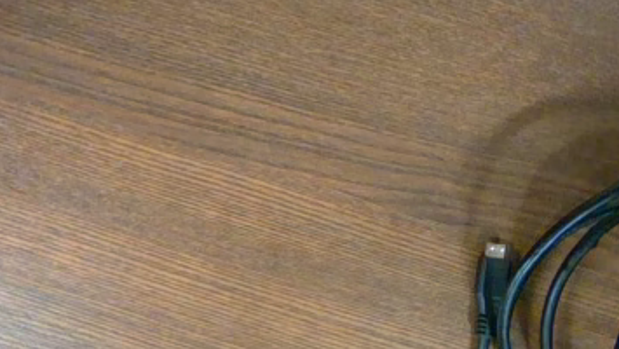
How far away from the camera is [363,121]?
284 millimetres

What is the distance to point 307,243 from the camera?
277 millimetres

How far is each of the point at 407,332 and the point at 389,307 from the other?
15 mm

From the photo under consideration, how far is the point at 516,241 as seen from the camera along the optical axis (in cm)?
28.0

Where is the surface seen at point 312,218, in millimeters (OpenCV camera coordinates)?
(2, 22, 279)

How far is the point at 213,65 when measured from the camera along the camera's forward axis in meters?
0.28

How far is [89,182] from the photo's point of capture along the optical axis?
27.8 cm

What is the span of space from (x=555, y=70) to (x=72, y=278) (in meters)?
0.26

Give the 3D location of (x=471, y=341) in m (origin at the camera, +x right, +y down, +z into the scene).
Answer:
(0.080, 0.082, 0.275)

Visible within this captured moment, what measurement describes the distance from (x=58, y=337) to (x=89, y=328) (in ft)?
0.05

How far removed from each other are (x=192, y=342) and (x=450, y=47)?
0.639 feet

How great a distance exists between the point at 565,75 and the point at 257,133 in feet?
0.53

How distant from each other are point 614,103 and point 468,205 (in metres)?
0.09

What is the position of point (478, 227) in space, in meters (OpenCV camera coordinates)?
(0.084, 0.027, 0.280)

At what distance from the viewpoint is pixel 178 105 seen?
283mm

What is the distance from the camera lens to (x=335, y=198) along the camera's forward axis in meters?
0.28

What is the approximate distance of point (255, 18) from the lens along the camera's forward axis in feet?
0.95

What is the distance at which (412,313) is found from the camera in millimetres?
275
